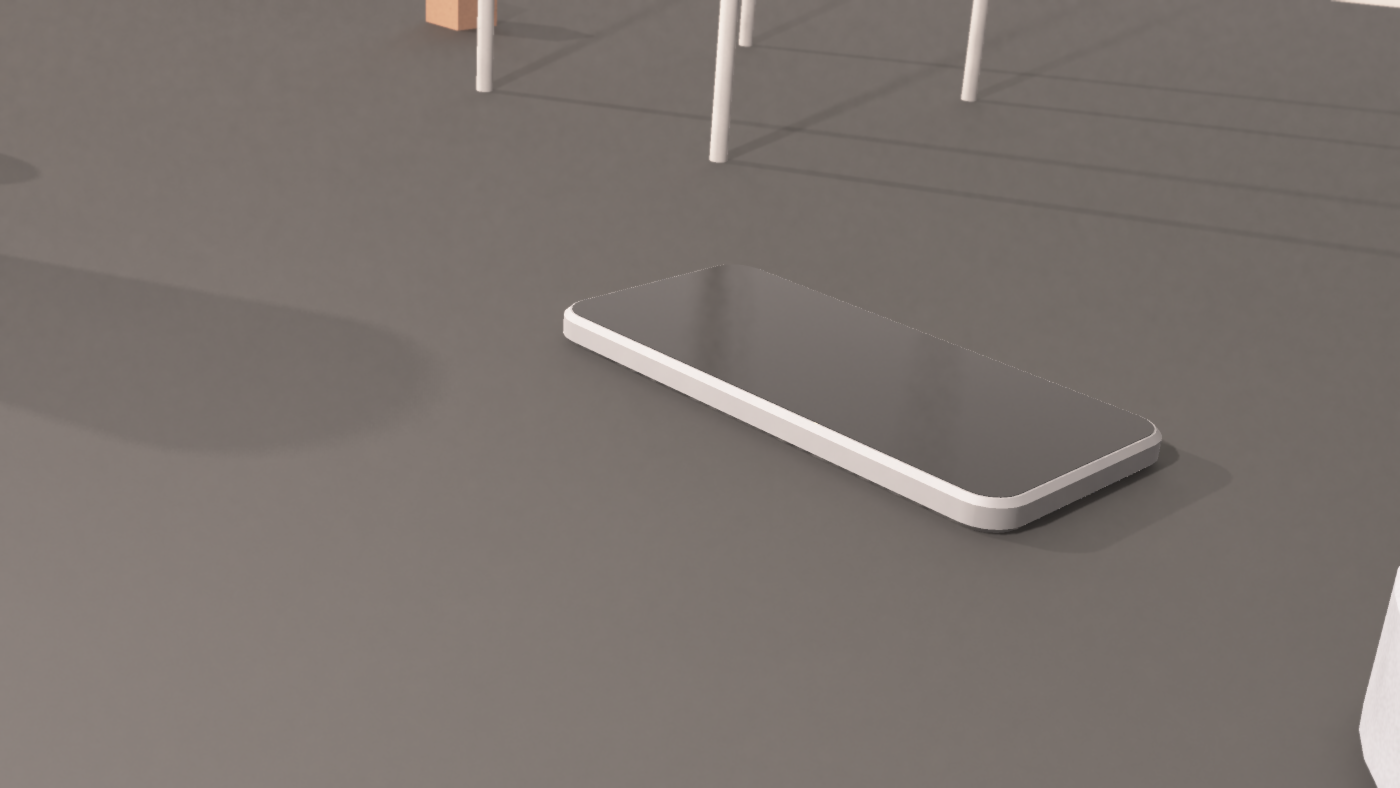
what depth is the spot at pixel (367, 79) at
Answer in cm. Answer in a sentence.

I'd say 69.6 cm.

How far is the spot at pixel (1117, 88) beyond the phone at (869, 394) as seen from the camera? Answer in cm. Tell me briefly.

Looks like 36.7 cm.

What distance separates the spot at pixel (167, 536) from the camera? Answer in cm. Tell me briefly.

Approximately 34.0 cm.

Determine the additional camera distance of the spot at pixel (729, 79) over the spot at pixel (714, 369). Answer in cm. Answer in a sentence.

I'd say 19.0 cm.

distance camera the spot at pixel (27, 253)
Answer in cm. Tell me briefly.

Estimated at 48.3 cm.

What's the depth of the spot at pixel (588, 342) in this frame? Answer in cm. Tell me briefly.

44.1 cm, roughly.

Quick check: how far is the spot at pixel (367, 79) from the phone at (869, 394)? Answer in cm. Tell me briefly.

Best guess: 35.9 cm.

